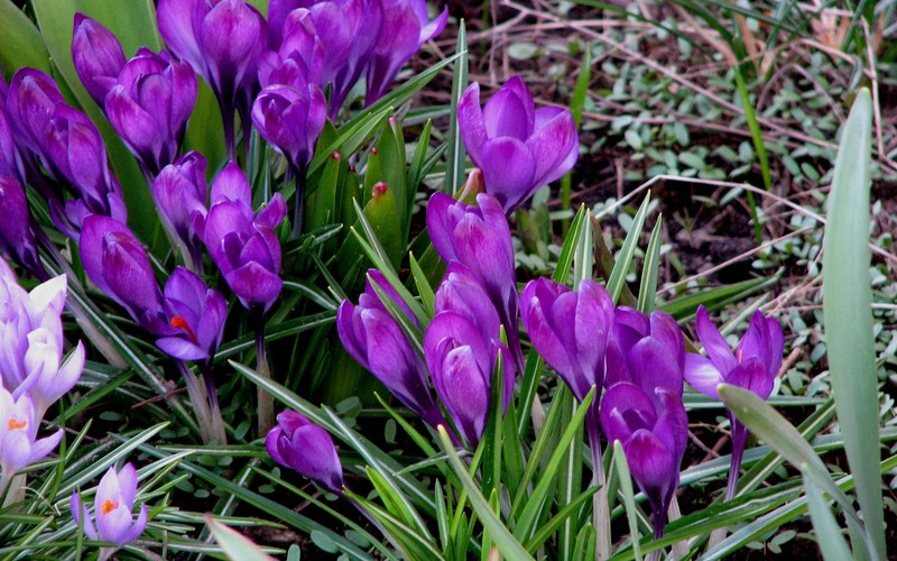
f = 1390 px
[request] Edge to edge, how wide is the flower stem at pixel (264, 373) (mm)? Say it as you would aloud.
[reply] five millimetres
